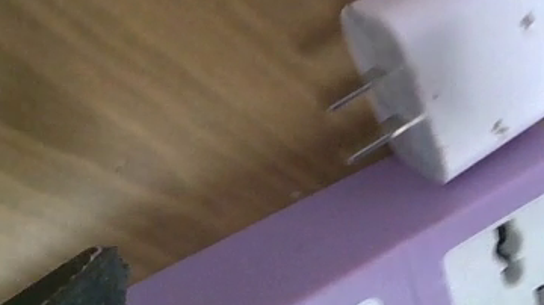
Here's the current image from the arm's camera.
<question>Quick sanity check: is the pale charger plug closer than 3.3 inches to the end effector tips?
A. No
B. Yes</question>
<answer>B.</answer>
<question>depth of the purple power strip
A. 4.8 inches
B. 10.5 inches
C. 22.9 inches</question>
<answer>A.</answer>
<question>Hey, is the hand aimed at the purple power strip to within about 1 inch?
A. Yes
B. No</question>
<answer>A.</answer>
